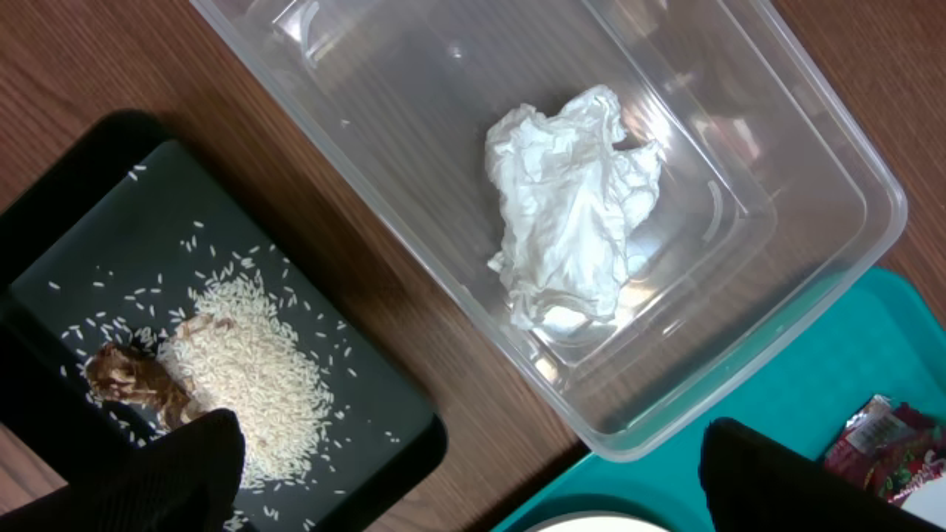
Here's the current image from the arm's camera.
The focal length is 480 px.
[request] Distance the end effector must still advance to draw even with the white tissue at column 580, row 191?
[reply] Approximately 0.182 m
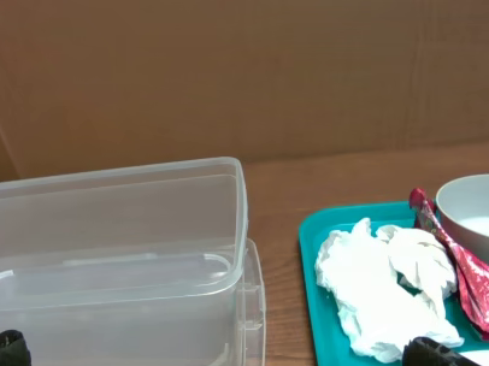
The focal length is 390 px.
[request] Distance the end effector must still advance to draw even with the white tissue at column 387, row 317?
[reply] Approximately 0.149 m
